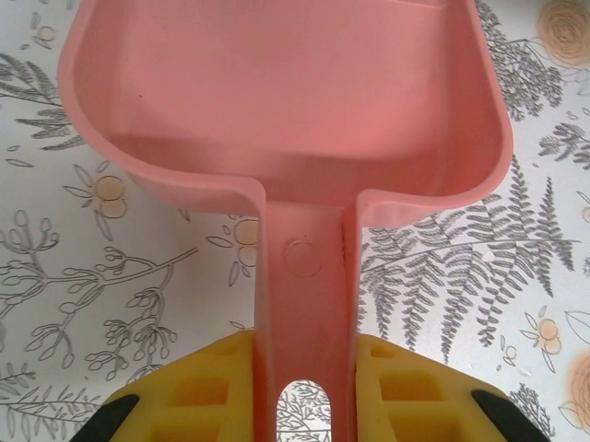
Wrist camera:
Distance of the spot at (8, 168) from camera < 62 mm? no
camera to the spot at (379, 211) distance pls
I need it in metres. 0.100 m
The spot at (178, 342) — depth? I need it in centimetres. 14.1 cm
